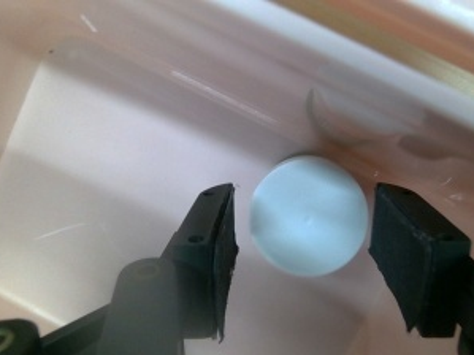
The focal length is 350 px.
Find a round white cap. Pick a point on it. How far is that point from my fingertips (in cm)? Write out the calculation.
Where the fingertips would meet: pixel (300, 209), depth ≈ 11.2 cm
Round white cap: pixel (308, 216), depth ≈ 11.3 cm
Forward = object depth - fingertip depth = 11.3 - 11.2 = 0.1 cm
Right of the fingertips ≈ 0.3 cm
Down from the fingertips ≈ 0.2 cm
Straight-line distance = √(forward² + right² + down²) = √(0.1² + 0.3² + 0.2²) = 0.4 cm
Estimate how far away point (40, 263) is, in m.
0.178
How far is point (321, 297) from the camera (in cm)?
17.2
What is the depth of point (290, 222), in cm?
11.4
